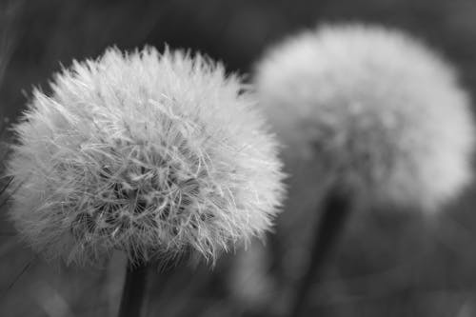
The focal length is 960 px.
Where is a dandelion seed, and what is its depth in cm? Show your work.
Position in the image: (143, 160)
Opposite edges: (8, 169), (276, 152)
Span in the image = sqrt((276 - 8)**2 + (169 - 152)**2) = 269 px
Actual span ~ 4.2 cm
Distance = focal length * actual span / span in the image = 960 * 4.2 / 269 = 15.0 cm
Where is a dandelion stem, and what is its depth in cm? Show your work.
Position in the image: (323, 244)
Opposite edges: (295, 316), (344, 190)
Span in the image = sqrt((344 - 295)**2 + (316 - 190)**2) = 135 px
Actual span ~ 3.1 cm
Distance = focal length * actual span / span in the image = 960 * 3.1 / 135 = 22.0 cm
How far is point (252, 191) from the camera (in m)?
0.154
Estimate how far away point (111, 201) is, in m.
0.146
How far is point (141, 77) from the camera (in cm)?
15.4
